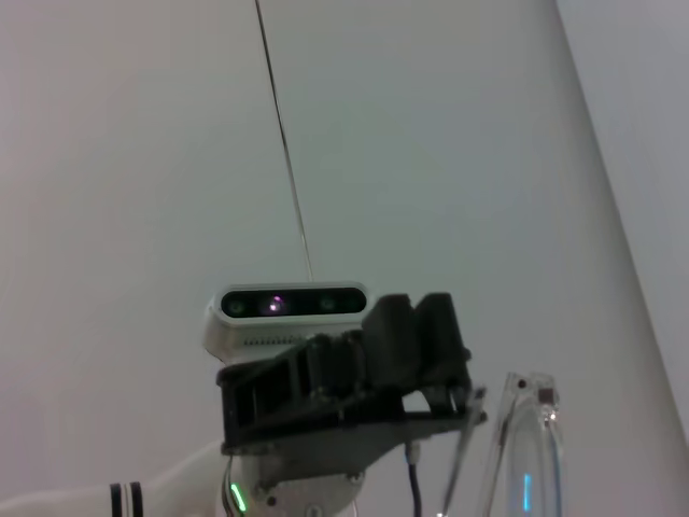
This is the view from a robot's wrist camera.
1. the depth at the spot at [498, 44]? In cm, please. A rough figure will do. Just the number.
76
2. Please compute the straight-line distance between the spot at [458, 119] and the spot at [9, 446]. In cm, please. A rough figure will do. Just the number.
59
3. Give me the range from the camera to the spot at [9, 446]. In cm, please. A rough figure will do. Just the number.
66
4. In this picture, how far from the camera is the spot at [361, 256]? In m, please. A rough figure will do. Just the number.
0.71
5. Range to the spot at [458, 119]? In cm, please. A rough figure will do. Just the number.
74
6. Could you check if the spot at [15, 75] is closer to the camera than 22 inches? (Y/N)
N
